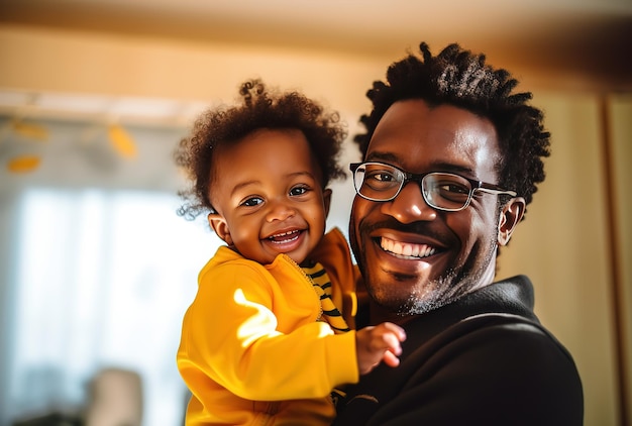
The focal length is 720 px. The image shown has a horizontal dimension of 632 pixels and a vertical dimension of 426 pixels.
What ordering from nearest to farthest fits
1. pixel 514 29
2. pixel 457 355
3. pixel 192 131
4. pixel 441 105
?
pixel 457 355 < pixel 441 105 < pixel 192 131 < pixel 514 29

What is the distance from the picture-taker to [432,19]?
2986 mm

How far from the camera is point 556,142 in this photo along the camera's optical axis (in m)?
3.22

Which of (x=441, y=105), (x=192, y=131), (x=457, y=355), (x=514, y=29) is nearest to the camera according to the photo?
(x=457, y=355)

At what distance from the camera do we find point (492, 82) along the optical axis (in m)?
1.10

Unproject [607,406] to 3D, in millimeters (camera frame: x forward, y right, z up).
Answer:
(3080, 1240, -823)

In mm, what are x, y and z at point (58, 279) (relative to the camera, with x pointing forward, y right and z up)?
(3230, -1152, -295)

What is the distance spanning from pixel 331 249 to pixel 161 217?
2255 mm

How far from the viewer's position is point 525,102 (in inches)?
45.3

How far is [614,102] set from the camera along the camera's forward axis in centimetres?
325

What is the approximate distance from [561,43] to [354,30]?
3.10ft

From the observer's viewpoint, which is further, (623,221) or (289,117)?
(623,221)

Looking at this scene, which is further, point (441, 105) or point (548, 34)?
point (548, 34)

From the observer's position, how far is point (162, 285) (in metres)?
3.27

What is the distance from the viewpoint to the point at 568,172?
3.24 metres

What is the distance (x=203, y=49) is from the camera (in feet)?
10.7

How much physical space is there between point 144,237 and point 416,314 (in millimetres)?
2388

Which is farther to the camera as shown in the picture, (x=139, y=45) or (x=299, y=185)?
(x=139, y=45)

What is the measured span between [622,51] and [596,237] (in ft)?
2.86

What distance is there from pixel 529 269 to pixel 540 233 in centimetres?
17

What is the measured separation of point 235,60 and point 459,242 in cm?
241

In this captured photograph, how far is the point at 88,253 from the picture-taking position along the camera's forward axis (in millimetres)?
3260

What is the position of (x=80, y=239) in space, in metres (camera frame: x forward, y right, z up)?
(3.27, -1.06, -0.12)
